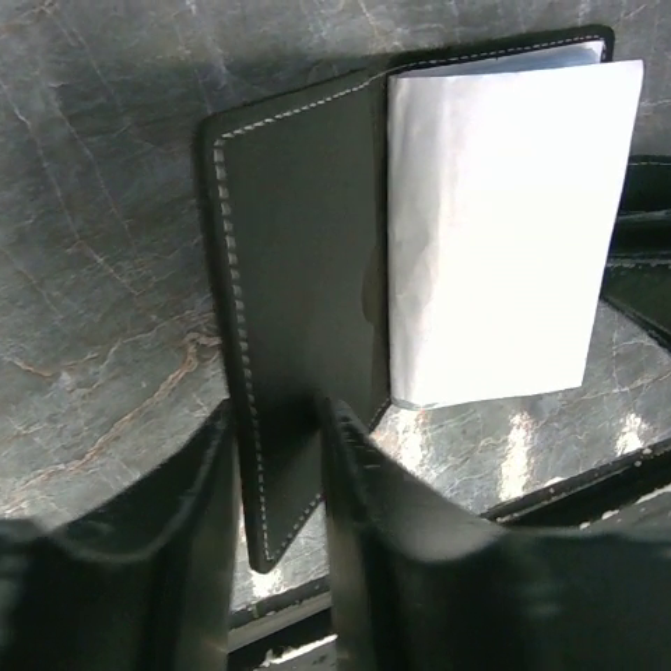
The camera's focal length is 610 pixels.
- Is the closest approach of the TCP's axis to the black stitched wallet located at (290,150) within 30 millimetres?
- No
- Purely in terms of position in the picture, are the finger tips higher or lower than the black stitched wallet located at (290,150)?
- The finger tips are lower in the picture.
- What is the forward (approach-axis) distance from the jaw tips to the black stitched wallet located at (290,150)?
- 0.021 metres or so.
